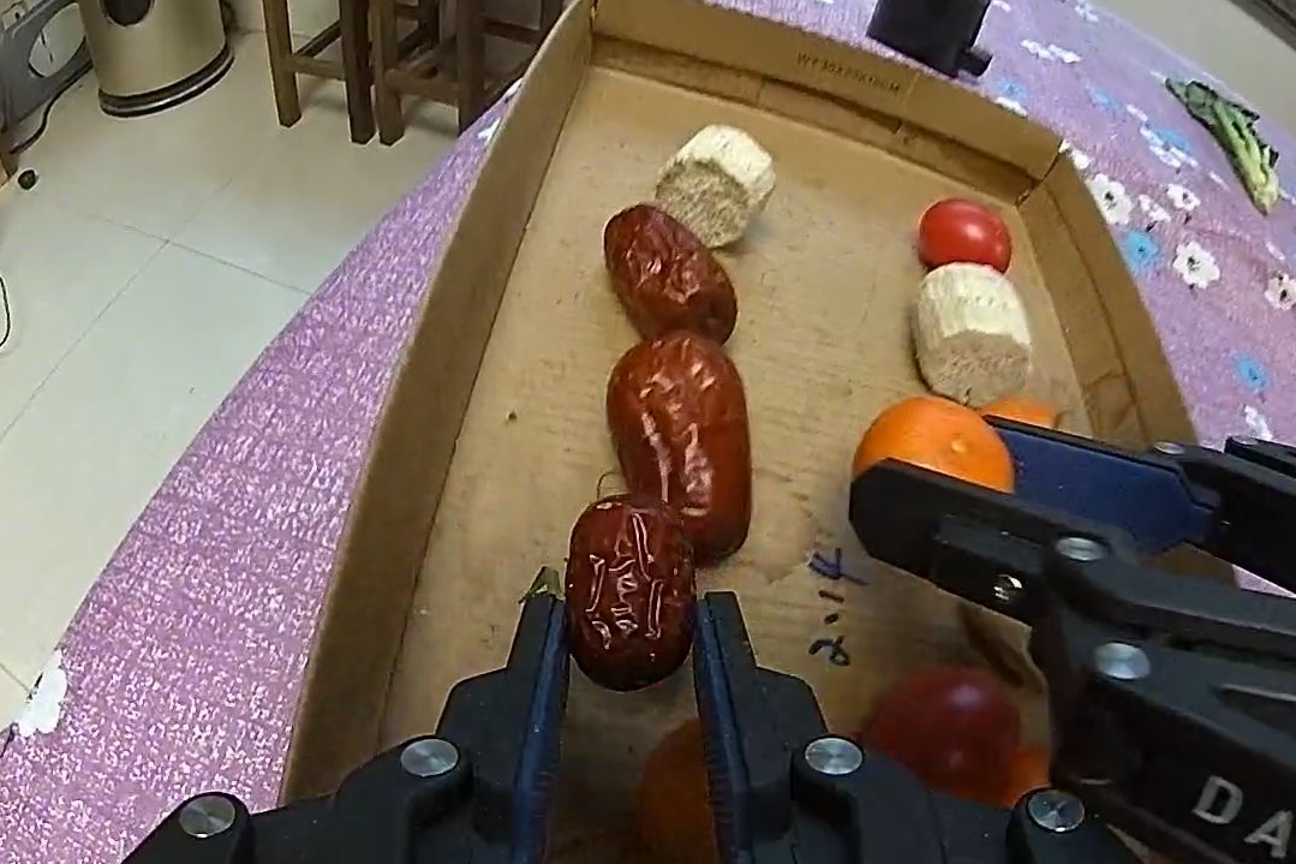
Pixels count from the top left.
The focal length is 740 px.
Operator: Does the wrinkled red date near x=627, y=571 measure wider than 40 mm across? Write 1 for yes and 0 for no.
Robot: 0
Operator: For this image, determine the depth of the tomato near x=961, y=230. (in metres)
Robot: The depth is 0.216 m.
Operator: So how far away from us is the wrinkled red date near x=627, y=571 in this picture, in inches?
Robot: Depth: 4.5 in.
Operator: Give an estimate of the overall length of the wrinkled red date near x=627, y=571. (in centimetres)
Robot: Best guess, 3.1 cm.
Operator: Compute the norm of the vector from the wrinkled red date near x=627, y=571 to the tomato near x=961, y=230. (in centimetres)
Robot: Roughly 17.1 cm.
